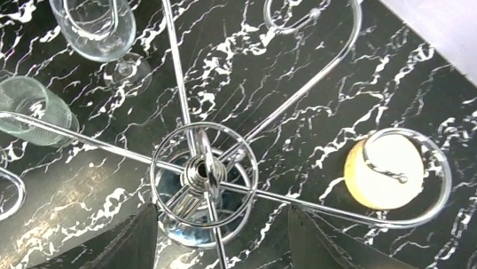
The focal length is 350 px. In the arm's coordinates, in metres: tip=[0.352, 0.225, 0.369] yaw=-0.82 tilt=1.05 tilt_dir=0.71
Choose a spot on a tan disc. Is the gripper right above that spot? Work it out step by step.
Tan disc: at (393, 152)
Going straight down, the gripper lands at: (209, 225)
Error right in the picture ≈ 0.258 m
Error up in the picture ≈ 0.101 m
Picture right, in the arm's axes = (cos(yaw), sin(yaw)) = (cos(-0.82), sin(-0.82)) = (0.682, -0.731)
Picture up, in the arm's axes = (-sin(yaw), cos(yaw)) = (0.731, 0.682)
Move = error right × picture right + error up × picture up = 0.258 × (0.682, -0.731) + 0.101 × (0.731, 0.682) = (0.250, -0.120) m
Target = tip + move = (0.352, 0.225) + (0.250, -0.120) = (0.602, 0.105) m
Length of the move = √(0.250² + (-0.120)²) = 0.277 m
Lined up (within 0.02 m)? 0.277 ≥ 0.02, so no
